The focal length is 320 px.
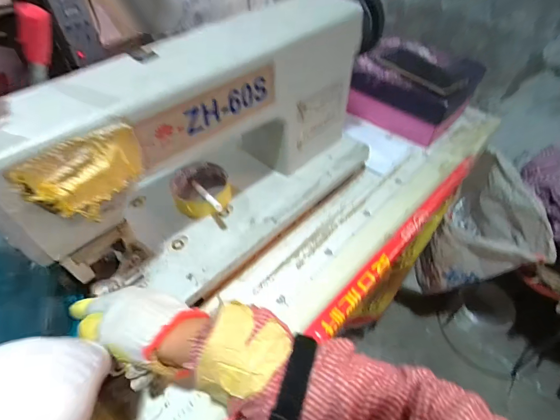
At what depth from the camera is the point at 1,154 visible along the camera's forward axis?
0.220 meters

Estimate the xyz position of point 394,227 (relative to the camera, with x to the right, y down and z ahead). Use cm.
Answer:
(17.6, 2.7, 49.5)

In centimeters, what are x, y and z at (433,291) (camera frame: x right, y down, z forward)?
(43.9, 23.4, 92.3)

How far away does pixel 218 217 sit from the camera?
43.8cm

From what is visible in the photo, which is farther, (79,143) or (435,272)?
(435,272)

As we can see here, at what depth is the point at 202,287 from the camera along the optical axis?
0.375 metres

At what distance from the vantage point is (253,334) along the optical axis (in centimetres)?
26.1

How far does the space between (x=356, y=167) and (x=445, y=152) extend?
0.732 feet

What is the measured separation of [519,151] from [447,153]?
55.9cm

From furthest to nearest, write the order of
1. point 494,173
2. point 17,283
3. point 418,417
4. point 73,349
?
point 494,173, point 17,283, point 73,349, point 418,417

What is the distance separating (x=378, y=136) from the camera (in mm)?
663

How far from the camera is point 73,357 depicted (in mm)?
235

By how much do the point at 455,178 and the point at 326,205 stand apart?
10.03 inches

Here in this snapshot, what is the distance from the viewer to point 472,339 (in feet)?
3.777

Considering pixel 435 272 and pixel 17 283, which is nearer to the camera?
pixel 17 283

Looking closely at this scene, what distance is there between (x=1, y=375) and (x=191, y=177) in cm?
31.5

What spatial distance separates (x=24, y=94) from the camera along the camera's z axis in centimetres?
26.6

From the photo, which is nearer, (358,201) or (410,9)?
(358,201)

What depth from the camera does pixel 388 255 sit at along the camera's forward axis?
46.2 centimetres

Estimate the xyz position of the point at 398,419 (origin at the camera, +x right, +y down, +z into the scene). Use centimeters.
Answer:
(8.0, 14.2, 21.7)

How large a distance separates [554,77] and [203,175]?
0.978m

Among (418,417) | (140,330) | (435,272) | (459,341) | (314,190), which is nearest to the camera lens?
(418,417)

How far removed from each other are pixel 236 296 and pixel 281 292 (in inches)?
2.34
